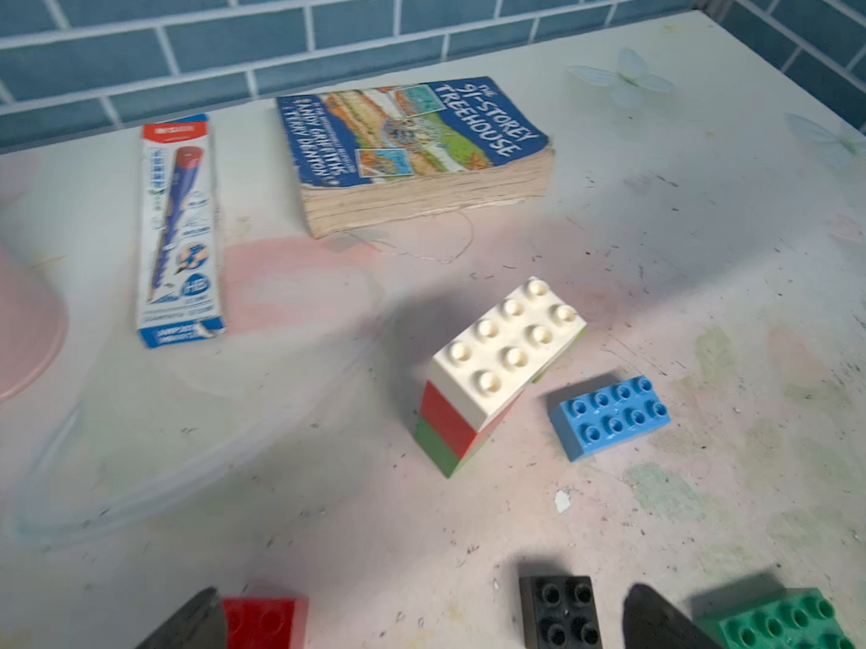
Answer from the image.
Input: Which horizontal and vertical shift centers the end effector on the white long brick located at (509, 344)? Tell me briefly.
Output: 0.036m to the right and 0.017m up, roughly.
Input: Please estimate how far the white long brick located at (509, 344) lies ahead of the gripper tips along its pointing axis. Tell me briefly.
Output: The white long brick located at (509, 344): 0.091m.
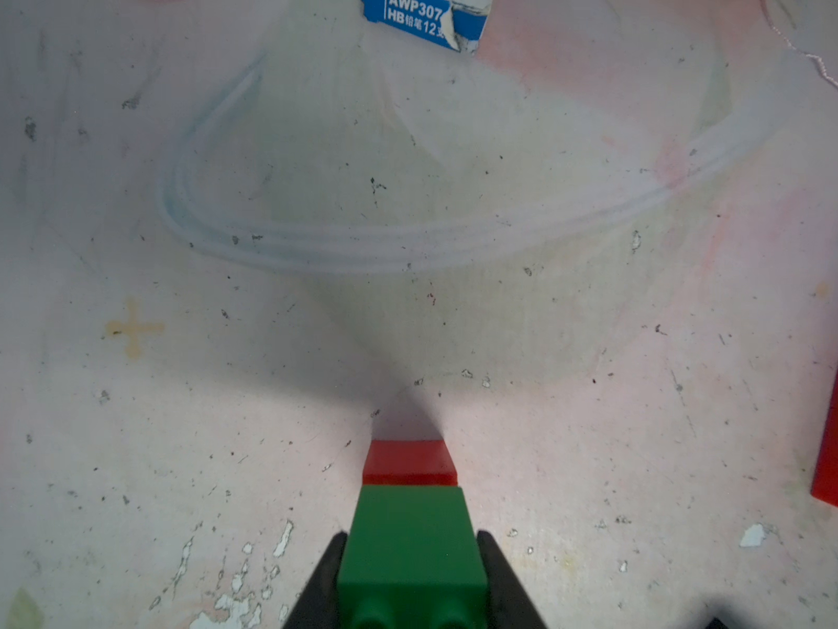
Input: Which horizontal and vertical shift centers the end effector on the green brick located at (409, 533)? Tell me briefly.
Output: 0.000m to the left and 0.013m up, roughly.
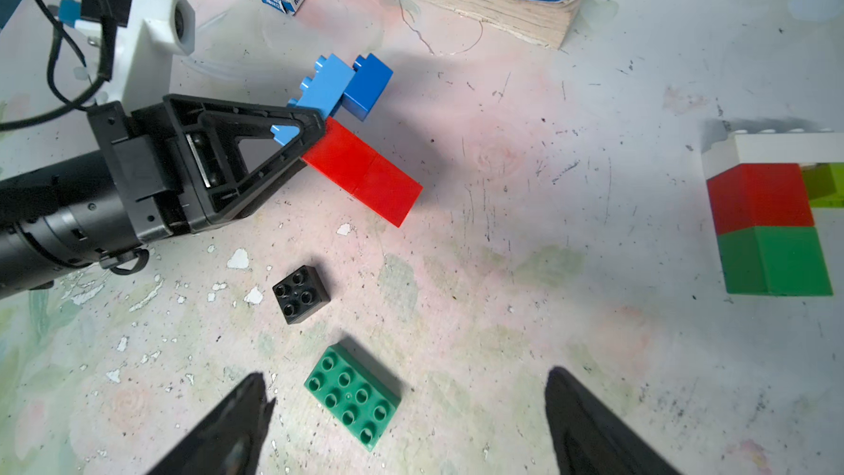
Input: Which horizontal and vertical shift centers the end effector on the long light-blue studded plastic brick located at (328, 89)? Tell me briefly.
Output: 0.045m to the left and 0.057m up, roughly.
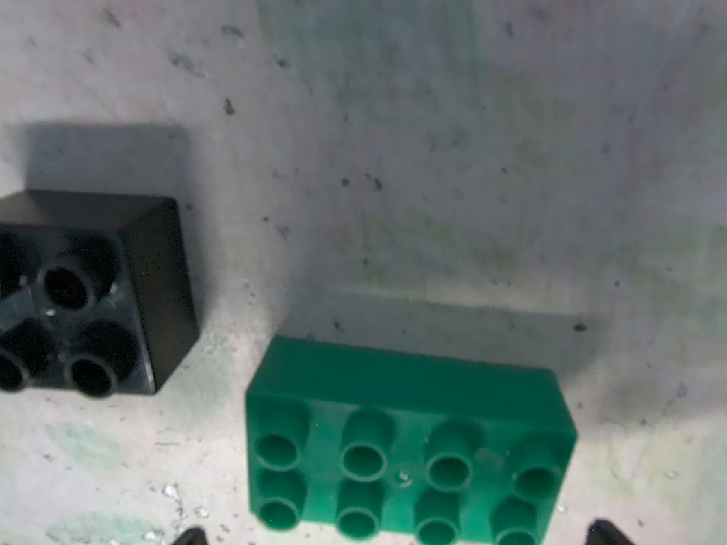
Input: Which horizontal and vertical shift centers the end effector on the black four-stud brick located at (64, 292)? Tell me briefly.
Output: 0.057m to the left and 0.050m up, roughly.
